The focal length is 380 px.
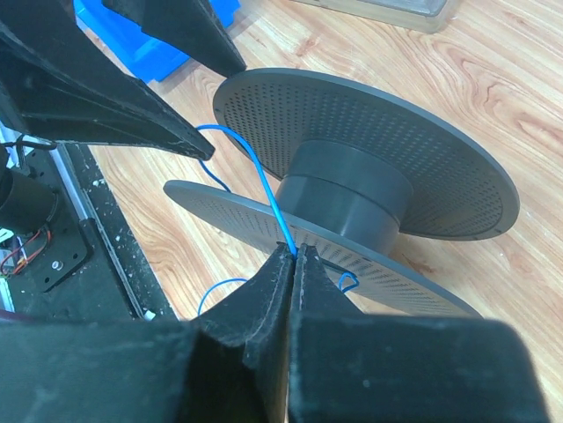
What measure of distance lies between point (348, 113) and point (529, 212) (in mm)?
212

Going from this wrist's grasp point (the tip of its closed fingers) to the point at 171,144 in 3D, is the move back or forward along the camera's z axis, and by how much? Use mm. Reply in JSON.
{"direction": "forward", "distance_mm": 36}

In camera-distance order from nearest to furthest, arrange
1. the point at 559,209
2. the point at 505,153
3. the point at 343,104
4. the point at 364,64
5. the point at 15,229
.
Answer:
the point at 343,104, the point at 559,209, the point at 505,153, the point at 364,64, the point at 15,229

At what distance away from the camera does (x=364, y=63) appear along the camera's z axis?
39.7 centimetres

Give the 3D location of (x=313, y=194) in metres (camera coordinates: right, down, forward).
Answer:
(0.017, -0.009, 0.200)

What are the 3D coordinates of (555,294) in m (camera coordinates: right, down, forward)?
(0.204, 0.062, 0.265)

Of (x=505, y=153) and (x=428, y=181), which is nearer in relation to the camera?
(x=428, y=181)

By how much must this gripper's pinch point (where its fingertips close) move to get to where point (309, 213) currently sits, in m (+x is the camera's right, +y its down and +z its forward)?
(0.011, -0.016, 0.050)

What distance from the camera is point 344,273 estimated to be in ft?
0.622

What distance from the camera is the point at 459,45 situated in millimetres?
365

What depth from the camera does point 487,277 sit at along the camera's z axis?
28.5cm

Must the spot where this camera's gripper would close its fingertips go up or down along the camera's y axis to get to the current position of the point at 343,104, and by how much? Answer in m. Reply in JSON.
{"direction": "up", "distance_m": 0.065}

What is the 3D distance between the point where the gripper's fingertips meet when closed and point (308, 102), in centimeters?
7.4

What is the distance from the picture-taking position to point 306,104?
0.178 meters

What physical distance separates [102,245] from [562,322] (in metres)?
0.439

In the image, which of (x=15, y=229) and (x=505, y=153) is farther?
(x=15, y=229)

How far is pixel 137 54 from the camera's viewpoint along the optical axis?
441 millimetres

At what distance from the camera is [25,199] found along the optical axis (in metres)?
0.423

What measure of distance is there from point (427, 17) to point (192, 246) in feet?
1.085

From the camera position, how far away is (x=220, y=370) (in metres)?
0.047

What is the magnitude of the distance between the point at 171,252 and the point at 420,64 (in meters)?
0.319

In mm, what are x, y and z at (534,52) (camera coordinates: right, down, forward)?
(238, -149, 335)

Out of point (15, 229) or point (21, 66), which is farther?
point (15, 229)

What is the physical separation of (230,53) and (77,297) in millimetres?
334

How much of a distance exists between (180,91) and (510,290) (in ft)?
1.369

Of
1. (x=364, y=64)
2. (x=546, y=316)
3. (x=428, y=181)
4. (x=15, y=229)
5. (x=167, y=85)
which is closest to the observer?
(x=428, y=181)

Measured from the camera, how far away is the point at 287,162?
24.4 cm
